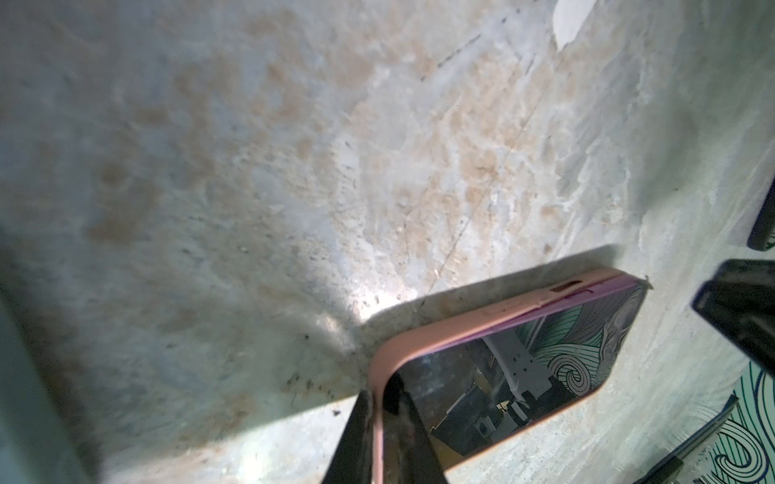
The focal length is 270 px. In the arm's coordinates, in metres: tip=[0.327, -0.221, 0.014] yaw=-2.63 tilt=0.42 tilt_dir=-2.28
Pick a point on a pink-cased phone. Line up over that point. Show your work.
Pink-cased phone: at (499, 365)
Going straight down, the gripper lands at: (379, 406)
Offset right in the image ≈ 0.050 m
Offset up in the image ≈ 0.002 m
Image right, in the arm's axes = (cos(yaw), sin(yaw)) = (cos(-2.63), sin(-2.63)) = (-0.872, -0.490)
Image up, in the arm's axes = (-sin(yaw), cos(yaw)) = (0.490, -0.872)
Move = offset right * image right + offset up * image up = 0.050 * (-0.872, -0.490) + 0.002 * (0.490, -0.872) = (-0.043, -0.026) m
New position = tip + move = (0.327, -0.221) + (-0.043, -0.026) = (0.284, -0.247) m
Length of the move = sqrt((-0.043)^2 + (-0.026)^2) = 0.050 m
Lined up before the move (within 0.02 m)? 0.050 >= 0.02, so no
